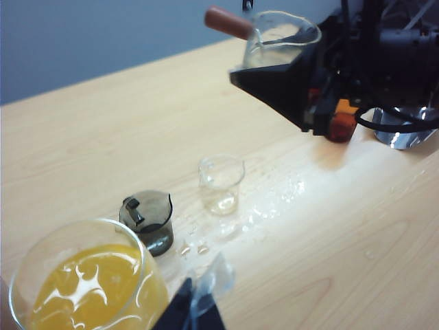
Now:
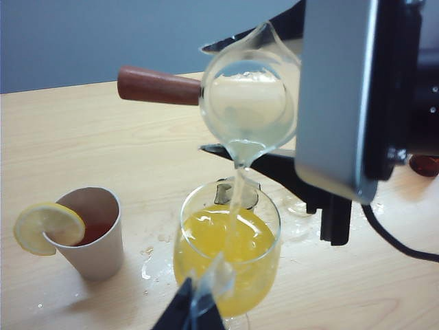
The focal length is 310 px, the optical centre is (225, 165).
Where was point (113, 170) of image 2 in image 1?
[5, 214]
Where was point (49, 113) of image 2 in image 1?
out of view
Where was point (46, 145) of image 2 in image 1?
out of view
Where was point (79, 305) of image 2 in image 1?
out of view
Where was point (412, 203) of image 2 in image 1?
[331, 173]
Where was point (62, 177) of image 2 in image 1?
out of view
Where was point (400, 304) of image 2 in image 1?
[333, 282]
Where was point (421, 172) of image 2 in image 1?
[335, 140]
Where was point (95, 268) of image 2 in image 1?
out of view
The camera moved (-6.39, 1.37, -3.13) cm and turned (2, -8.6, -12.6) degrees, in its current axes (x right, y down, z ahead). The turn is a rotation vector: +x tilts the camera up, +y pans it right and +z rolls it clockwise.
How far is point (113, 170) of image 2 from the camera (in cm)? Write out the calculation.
In image 1: (5, 214)
Lens distortion: small
Without the rotation = (5, 214) rotated by (-2, 8.6, 12.6) degrees = (62, 180)
Parallax in x = 62 − 113 = -51 px
Pixels from centre = 62 − 225 = -163 px
Depth = (focal length × move right − pixels from centre × move ahead) ÷ parallax = (310 × (-6.39) − (-163) × (-3.13)) ÷ (-51) = (-1980.9 − 510.19) ÷ (-51) = -2491.09 ÷ (-51) = 48.8 cm
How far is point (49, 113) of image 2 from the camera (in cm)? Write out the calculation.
In image 1: out of view, so can't triangulate
Depth by eye ≈ 58.2 cm
